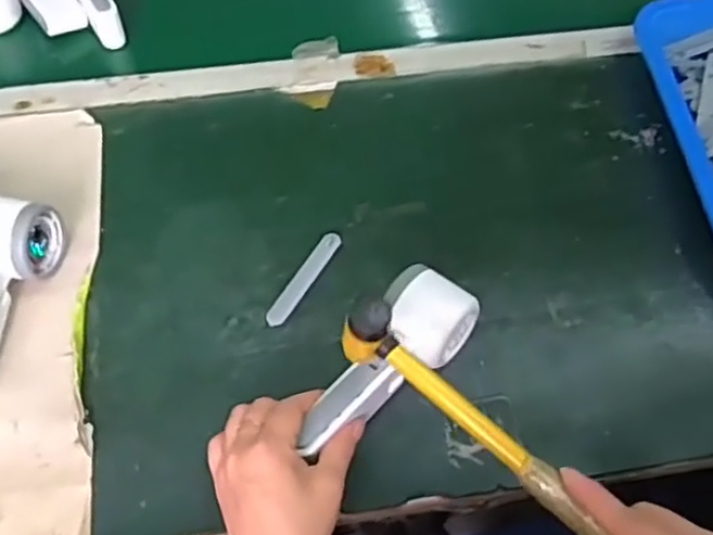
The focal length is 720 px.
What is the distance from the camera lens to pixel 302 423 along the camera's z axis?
434 mm

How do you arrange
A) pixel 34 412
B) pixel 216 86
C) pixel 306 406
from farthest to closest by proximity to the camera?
pixel 216 86
pixel 34 412
pixel 306 406

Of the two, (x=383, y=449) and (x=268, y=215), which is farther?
(x=268, y=215)

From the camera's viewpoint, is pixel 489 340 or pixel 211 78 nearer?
pixel 489 340

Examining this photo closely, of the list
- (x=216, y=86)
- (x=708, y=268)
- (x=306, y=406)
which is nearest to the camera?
(x=306, y=406)

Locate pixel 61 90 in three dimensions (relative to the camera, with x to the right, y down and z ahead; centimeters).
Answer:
(-27.0, -15.7, 68.5)

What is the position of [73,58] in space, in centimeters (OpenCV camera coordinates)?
(-29.1, -21.0, 77.5)

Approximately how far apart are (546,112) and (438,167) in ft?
0.417

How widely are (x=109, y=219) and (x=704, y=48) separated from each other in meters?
0.556

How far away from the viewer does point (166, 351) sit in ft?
1.739

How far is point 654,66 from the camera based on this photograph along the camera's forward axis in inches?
25.94

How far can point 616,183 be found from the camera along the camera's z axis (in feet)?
2.054

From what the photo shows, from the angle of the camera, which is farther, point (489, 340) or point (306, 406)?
point (489, 340)

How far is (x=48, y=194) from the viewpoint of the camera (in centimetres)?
60.8

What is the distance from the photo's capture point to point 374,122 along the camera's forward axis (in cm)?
66.8

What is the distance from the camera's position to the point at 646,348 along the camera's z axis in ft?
1.718

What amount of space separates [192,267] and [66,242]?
102 mm

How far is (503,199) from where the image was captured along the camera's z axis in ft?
2.004

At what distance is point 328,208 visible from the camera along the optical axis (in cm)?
60.8

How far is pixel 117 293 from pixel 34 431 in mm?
123

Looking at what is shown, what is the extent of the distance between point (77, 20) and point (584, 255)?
541mm

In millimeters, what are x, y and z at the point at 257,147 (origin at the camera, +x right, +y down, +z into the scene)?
(-87, -102, 655)

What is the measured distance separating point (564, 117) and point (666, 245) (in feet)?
0.523
